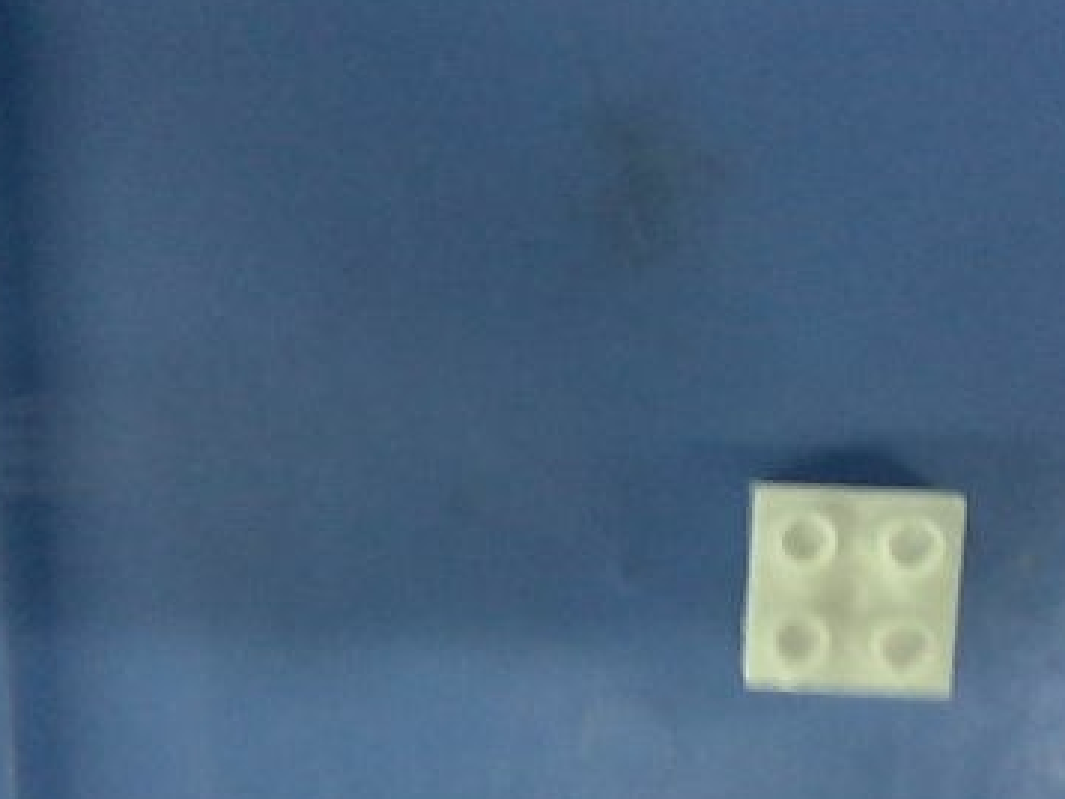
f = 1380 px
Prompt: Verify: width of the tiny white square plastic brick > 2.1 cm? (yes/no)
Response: yes

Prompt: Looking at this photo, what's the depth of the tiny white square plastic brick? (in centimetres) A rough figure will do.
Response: The distance from the camera to the tiny white square plastic brick is 23 cm.

